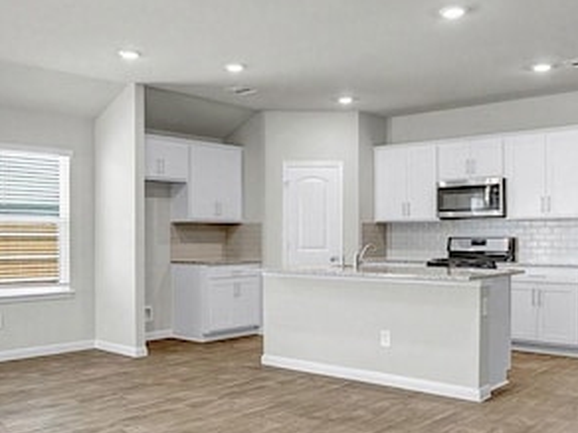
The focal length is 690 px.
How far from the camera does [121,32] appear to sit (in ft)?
15.8

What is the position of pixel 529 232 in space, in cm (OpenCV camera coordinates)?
(252, 17, 782)

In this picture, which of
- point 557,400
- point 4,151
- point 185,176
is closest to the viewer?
point 557,400

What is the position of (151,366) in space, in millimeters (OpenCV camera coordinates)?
(-1221, 1333, 5968)

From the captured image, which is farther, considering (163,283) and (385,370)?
(163,283)

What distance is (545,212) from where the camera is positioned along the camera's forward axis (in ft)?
24.3

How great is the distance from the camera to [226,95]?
7186 millimetres

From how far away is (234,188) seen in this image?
8129 mm

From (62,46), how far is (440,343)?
3585 millimetres

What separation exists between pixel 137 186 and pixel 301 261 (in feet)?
7.97

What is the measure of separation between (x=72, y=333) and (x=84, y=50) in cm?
293

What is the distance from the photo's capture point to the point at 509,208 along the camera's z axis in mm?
7566

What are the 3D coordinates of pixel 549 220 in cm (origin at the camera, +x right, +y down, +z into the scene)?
(267, 4, 769)

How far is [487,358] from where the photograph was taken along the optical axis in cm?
523

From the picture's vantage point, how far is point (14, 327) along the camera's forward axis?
6.18m

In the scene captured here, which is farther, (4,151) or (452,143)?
(452,143)

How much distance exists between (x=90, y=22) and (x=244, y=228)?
411 cm

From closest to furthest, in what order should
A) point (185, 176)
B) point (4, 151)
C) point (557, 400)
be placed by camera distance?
point (557, 400)
point (4, 151)
point (185, 176)

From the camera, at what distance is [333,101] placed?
302 inches

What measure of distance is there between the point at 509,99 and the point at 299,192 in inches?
95.5

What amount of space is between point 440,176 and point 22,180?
4.54m

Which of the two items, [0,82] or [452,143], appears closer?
[0,82]

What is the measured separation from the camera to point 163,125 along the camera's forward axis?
7619mm
